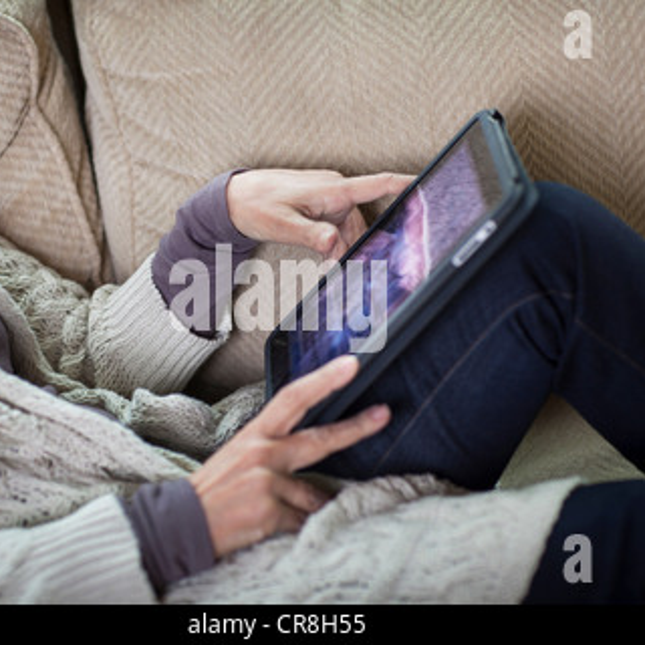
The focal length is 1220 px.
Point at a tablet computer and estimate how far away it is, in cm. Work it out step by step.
Pixel: (408, 265)
Edges: (271, 394), (512, 148)
Size in pixels = sqrt((512 - 271)**2 + (394 - 148)**2) = 344 px
True size ~ 21.6 cm
Depth = focal length * true size / size in pixels = 1220 * 21.6 / 344 = 76.6 cm
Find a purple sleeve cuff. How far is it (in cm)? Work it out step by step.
Pixel: (200, 248)
Edges: (190, 329), (218, 176)
Size in pixels = sqrt((218 - 190)**2 + (329 - 176)**2) = 156 px
True size ~ 11.6 cm
Depth = focal length * true size / size in pixels = 1220 * 11.6 / 156 = 90.7 cm
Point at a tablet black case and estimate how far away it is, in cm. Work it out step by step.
Pixel: (440, 279)
Edges: (307, 424), (517, 154)
Size in pixels = sqrt((517 - 307)**2 + (424 - 154)**2) = 342 px
True size ~ 19.8 cm
Depth = focal length * true size / size in pixels = 1220 * 19.8 / 342 = 70.6 cm
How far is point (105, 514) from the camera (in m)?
0.730
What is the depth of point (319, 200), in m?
0.878
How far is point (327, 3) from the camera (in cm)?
91.9
